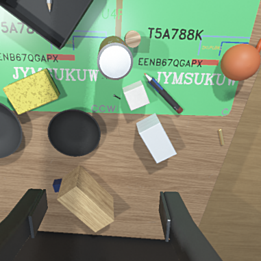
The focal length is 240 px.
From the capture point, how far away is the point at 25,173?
574mm

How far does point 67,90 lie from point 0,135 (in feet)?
0.609

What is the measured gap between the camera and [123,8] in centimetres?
44.4

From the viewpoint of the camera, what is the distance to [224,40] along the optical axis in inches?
19.19

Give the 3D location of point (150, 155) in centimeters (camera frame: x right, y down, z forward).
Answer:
(4.6, 6.1, 58.4)

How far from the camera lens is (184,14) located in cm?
46.0

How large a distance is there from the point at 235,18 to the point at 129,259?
1.994 feet

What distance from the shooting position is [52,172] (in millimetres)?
580

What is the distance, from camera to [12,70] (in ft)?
1.541

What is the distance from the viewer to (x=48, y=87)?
0.460 meters

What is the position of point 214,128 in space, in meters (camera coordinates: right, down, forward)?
(0.189, -0.004, 0.568)

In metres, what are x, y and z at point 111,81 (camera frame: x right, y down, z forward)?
(-0.039, -0.099, 0.499)

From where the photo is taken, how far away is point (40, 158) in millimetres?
560

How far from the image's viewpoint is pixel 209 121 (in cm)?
56.0
